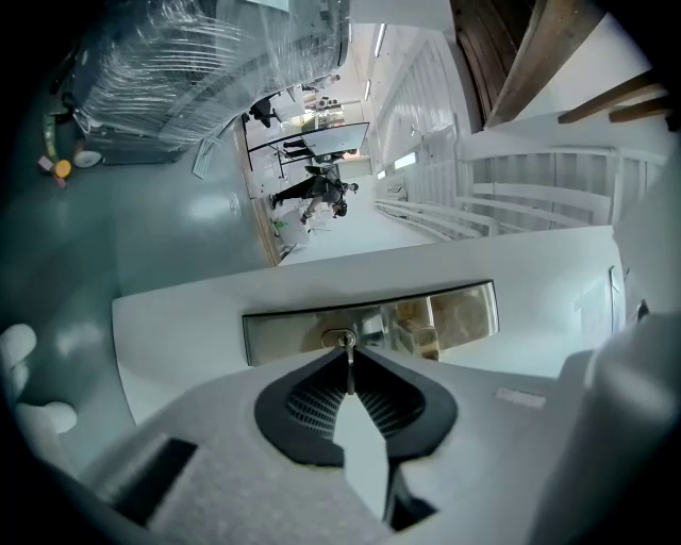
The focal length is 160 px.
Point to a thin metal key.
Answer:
[350,354]

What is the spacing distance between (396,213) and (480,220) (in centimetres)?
297.0

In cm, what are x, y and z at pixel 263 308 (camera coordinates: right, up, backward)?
(-10.0, -4.7, -18.7)

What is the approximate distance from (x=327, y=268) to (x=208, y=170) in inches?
58.11

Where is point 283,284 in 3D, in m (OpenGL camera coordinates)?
(-0.073, -0.017, -0.190)

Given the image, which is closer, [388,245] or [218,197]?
[218,197]

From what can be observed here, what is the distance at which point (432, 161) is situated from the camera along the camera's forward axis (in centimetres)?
200.4

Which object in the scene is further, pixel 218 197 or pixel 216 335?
pixel 218 197

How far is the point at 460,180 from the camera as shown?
145.7cm

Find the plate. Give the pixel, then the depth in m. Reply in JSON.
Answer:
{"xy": [446, 316], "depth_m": 0.160}

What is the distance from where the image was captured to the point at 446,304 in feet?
0.532

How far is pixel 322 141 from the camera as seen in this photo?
198.4cm

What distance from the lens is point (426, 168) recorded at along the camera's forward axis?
2244mm

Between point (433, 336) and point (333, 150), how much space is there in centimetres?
326.9

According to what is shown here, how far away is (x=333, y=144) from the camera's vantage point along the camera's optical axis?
7.144 feet

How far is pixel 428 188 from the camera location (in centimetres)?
240.2

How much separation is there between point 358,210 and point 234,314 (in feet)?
18.915

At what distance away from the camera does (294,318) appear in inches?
6.92

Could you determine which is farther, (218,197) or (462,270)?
(218,197)
